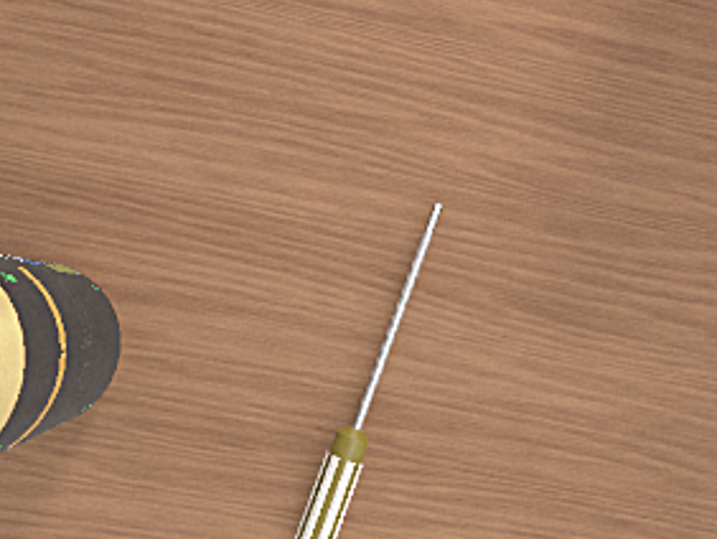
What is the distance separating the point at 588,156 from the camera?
15.36 inches

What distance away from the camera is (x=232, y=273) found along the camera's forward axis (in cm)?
38.4

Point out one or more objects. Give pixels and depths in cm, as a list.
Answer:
- screwdriver [352, 438]: 37.2 cm

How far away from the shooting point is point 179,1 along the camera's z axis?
0.386 metres

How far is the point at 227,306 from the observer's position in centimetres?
38.3

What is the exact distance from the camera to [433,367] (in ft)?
1.264

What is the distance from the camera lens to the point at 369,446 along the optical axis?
38.4 cm

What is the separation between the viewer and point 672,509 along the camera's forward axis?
1.270ft
